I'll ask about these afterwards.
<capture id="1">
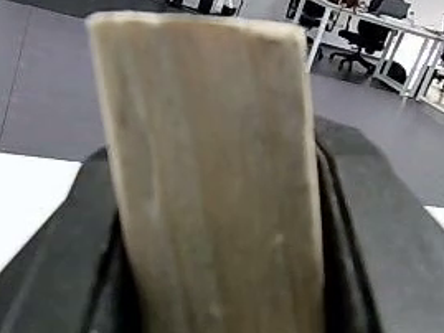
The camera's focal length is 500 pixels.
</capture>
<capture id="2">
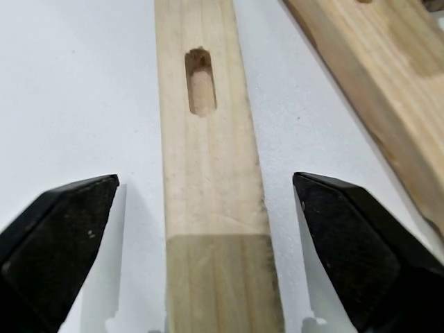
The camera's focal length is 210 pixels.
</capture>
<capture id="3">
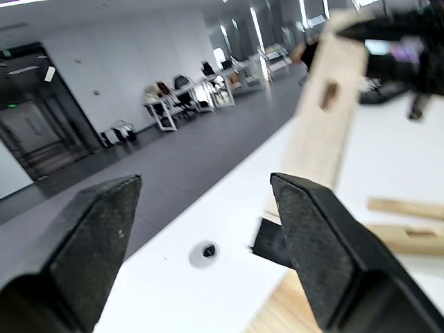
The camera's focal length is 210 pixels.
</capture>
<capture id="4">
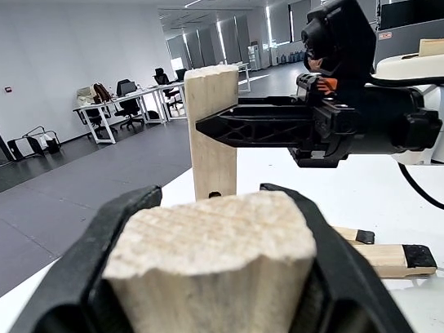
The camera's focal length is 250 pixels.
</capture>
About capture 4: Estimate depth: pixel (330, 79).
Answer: 0.193 m.
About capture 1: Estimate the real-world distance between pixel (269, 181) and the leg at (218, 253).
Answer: Around 0.011 m, point to point.
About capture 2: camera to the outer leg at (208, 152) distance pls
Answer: It's 0.081 m away.
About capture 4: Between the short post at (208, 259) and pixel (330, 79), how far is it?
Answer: Best guess: 0.185 m.
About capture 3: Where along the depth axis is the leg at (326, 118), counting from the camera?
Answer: Around 0.151 m.
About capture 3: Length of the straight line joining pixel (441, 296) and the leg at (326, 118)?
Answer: Best guess: 0.238 m.
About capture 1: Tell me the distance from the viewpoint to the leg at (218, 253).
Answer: The camera is 0.063 m from the leg at (218, 253).
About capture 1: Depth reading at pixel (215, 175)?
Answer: Somewhere near 0.061 m.
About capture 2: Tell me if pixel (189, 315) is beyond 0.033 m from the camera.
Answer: Yes
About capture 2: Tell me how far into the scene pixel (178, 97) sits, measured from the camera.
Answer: It's 0.089 m away.
